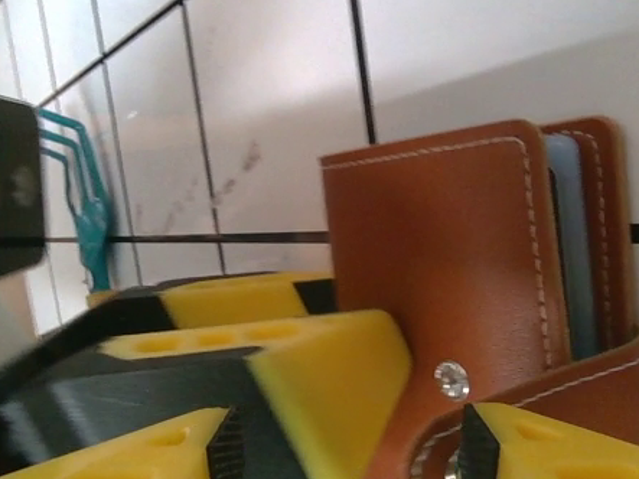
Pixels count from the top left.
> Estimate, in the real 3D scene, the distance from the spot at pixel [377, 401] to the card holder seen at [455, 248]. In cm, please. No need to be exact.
4 cm
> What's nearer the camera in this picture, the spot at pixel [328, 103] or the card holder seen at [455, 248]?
the card holder seen at [455, 248]
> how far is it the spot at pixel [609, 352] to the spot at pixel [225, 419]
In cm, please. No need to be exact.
7 cm
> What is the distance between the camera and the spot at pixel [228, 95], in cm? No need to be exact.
22 cm
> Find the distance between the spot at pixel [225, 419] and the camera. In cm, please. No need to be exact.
9 cm
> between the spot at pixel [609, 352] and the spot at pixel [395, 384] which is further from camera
the spot at pixel [395, 384]
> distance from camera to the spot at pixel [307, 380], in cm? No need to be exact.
11 cm
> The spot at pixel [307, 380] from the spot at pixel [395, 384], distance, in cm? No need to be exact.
3 cm
